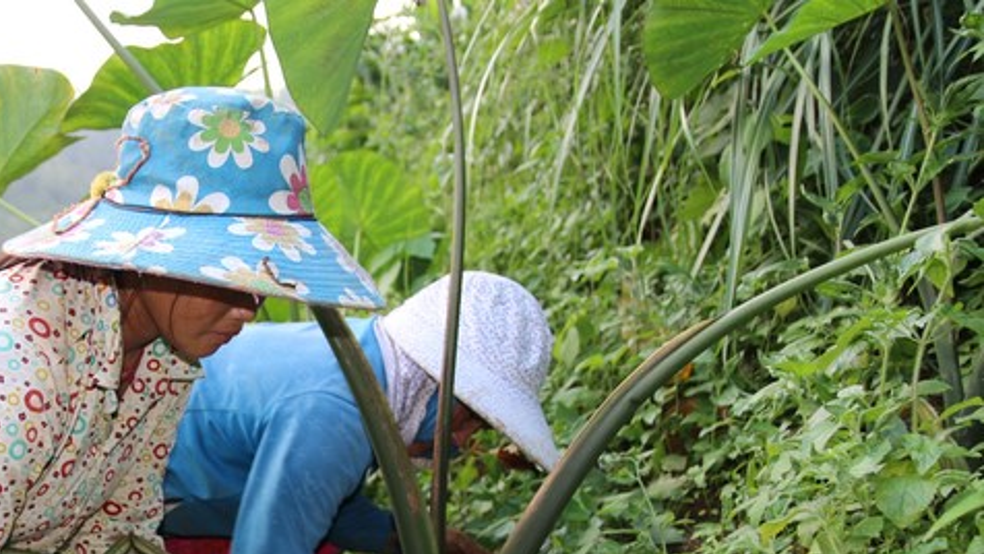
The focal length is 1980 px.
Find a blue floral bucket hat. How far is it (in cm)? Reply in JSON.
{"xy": [207, 203], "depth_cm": 185.1}
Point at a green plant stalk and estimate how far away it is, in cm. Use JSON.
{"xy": [586, 457], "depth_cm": 211.4}
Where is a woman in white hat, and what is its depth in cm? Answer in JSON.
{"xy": [323, 457], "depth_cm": 234.9}
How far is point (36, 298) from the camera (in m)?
1.833
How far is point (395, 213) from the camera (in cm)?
316.4
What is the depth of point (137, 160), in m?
1.881
